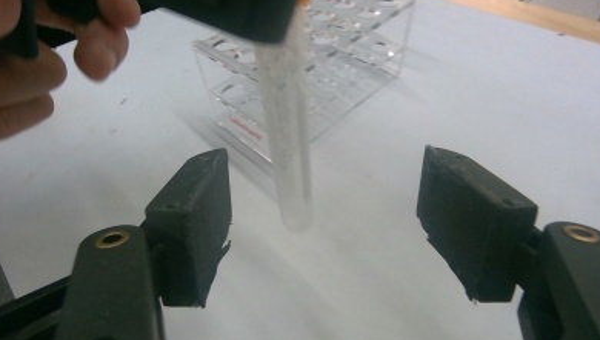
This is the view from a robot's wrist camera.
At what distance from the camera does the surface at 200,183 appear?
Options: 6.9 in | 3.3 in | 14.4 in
3.3 in
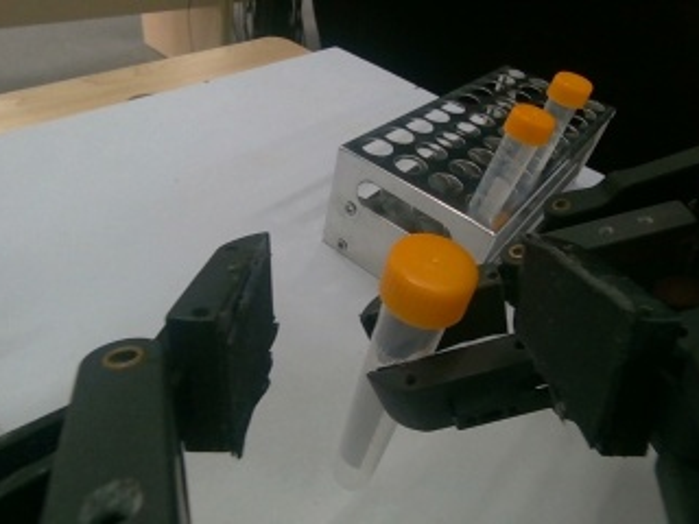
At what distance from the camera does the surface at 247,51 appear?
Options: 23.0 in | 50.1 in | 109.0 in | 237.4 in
23.0 in
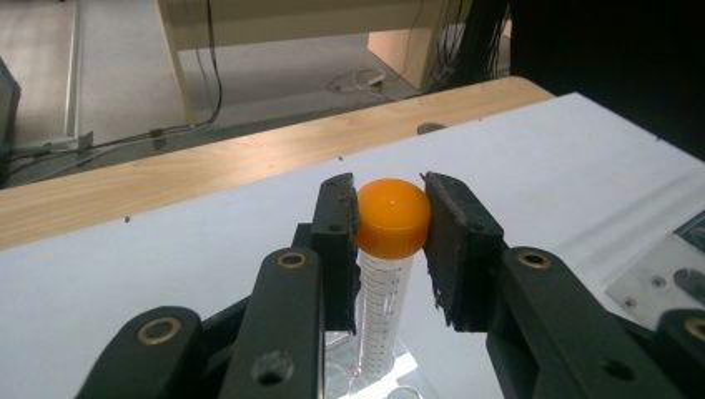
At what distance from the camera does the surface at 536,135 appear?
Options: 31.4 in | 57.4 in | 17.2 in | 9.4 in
17.2 in
